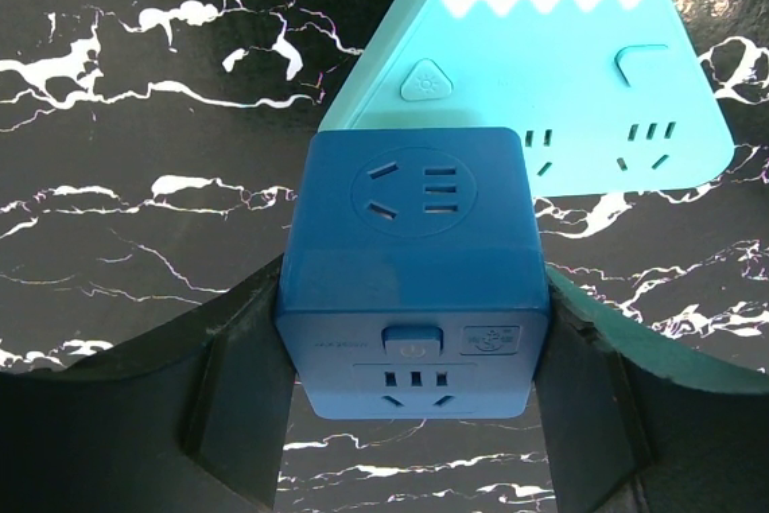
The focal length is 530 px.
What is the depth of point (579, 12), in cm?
14.6
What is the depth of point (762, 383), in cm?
6.8
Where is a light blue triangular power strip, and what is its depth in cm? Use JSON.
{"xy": [532, 24], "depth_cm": 14.8}
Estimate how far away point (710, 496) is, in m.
0.061
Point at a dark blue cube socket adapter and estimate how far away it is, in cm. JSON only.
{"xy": [412, 307], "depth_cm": 11.1}
